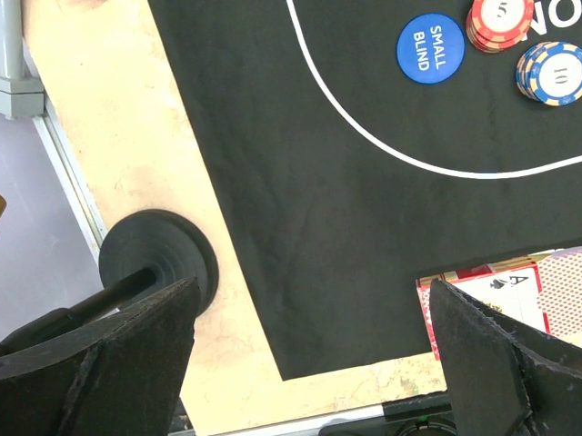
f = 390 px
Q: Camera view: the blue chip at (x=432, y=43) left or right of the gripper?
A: right
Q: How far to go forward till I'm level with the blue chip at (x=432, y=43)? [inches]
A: 8.0 in
